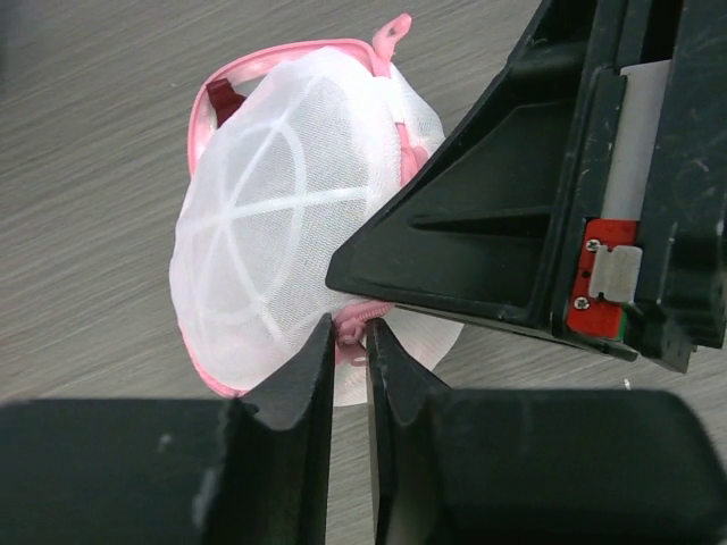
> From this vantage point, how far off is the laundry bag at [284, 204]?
16.7 cm
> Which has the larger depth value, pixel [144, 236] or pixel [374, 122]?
pixel [144, 236]
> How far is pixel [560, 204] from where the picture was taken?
8.5 cm
